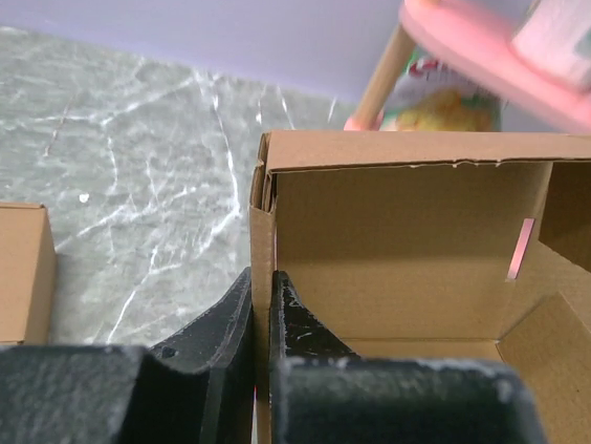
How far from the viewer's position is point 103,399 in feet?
0.101

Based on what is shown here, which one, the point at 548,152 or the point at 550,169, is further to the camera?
the point at 550,169

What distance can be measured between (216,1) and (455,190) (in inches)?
19.18

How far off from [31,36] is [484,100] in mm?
564

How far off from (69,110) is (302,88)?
32.9 cm

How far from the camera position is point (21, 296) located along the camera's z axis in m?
0.242

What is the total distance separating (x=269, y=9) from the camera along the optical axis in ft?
1.788

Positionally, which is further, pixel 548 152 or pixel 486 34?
pixel 486 34

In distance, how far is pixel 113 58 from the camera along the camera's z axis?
1.755 feet

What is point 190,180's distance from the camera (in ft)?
1.430

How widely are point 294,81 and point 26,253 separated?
47.1cm

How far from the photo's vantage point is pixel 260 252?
0.101 meters

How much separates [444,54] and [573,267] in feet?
0.913

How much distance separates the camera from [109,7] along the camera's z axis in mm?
520

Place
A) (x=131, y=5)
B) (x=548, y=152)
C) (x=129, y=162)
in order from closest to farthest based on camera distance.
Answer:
(x=548, y=152)
(x=129, y=162)
(x=131, y=5)

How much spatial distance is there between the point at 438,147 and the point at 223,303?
0.076 meters

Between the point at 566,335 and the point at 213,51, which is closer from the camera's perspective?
the point at 566,335

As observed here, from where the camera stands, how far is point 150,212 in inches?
15.41

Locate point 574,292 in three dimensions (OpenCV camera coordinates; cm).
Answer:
(11.7, 3.0, 17.3)

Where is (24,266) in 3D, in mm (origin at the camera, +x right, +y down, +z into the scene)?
(-174, 28, 255)

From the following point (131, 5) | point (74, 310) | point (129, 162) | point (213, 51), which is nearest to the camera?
point (74, 310)

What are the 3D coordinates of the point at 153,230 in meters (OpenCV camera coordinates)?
(-0.133, 0.008, 0.380)

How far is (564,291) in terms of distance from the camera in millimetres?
173
